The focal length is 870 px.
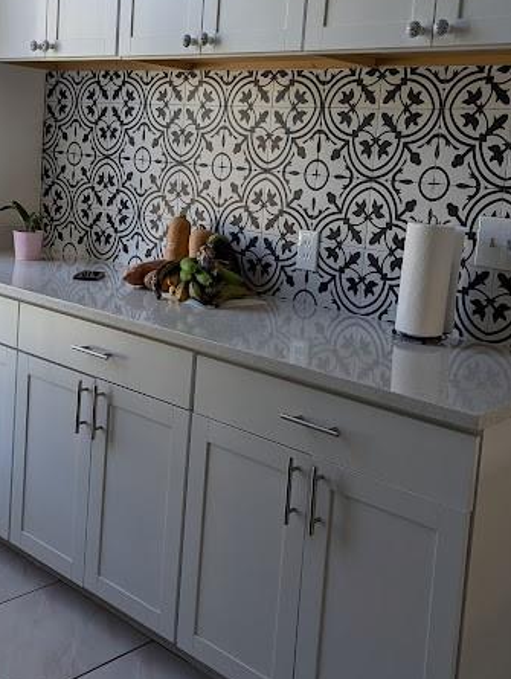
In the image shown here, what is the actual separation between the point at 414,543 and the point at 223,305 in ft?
3.13

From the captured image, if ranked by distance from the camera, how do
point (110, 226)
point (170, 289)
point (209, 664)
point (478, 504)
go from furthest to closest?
point (110, 226) > point (170, 289) > point (209, 664) > point (478, 504)

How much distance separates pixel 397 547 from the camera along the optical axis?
177cm

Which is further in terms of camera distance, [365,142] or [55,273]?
[55,273]

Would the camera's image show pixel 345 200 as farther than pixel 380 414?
Yes

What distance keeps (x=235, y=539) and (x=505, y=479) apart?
65cm

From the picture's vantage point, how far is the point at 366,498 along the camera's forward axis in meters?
1.80

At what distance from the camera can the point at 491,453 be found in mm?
1664

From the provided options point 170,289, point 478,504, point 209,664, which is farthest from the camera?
point 170,289

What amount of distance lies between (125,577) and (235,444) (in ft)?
1.88

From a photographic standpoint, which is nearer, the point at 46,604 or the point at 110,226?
the point at 46,604

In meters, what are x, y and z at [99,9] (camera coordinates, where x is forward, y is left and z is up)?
(2.65, 0.49, 1.04)

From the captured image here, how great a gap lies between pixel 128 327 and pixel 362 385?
0.72 metres

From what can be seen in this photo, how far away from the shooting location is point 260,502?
1995 millimetres

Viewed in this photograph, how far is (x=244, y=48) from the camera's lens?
227cm

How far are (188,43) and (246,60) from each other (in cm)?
17

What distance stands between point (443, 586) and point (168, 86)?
1.92m

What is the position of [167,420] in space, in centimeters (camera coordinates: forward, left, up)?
(216, 22, -20)

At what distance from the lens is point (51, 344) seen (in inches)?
97.0

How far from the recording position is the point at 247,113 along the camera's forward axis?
2684mm

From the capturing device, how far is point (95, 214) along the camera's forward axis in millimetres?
3236

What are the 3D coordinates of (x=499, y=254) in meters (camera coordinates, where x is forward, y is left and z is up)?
(2.17, -0.61, 0.22)

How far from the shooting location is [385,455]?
1.76m
